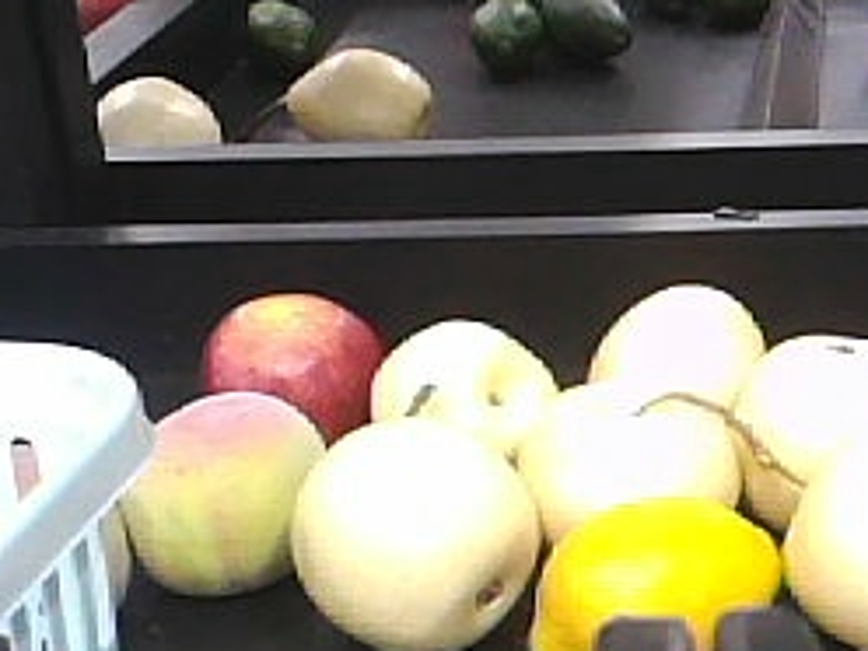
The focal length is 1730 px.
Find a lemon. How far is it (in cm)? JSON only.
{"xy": [684, 558], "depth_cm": 57.6}
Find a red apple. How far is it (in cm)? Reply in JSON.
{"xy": [302, 348], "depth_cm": 72.7}
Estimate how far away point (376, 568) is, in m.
0.59
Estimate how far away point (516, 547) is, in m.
0.61
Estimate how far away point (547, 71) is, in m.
1.32
